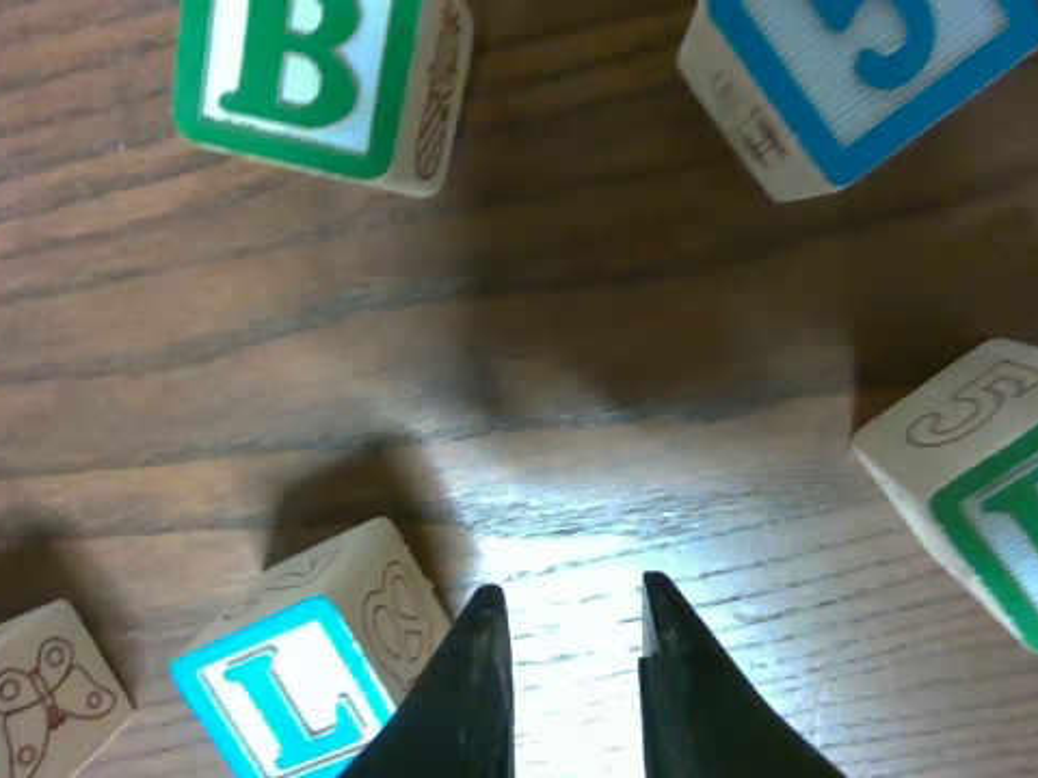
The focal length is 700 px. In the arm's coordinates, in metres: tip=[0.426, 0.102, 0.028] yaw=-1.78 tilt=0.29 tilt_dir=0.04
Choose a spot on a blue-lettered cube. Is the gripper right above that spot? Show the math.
Blue-lettered cube: at (297, 671)
Where the gripper would land: (567, 546)
Offset right in the picture ≈ -0.039 m
Offset up in the picture ≈ -0.010 m
Picture right, in the arm's axes = (cos(yaw), sin(yaw)) = (cos(-1.78), sin(-1.78)) = (-0.208, -0.978)
Picture up, in the arm's axes = (-sin(yaw), cos(yaw)) = (0.978, -0.208)
Move = offset right * picture right + offset up * picture up = -0.039 * (-0.208, -0.978) + (-0.010) * (0.978, -0.208) = (-0.002, 0.040) m
Target = tip + move = (0.426, 0.102) + (-0.002, 0.040) = (0.424, 0.142) m
Length of the move = sqrt((-0.002)^2 + 0.040^2) = 0.040 m
Lined up (within 0.02 m)? 0.040 >= 0.02, so no
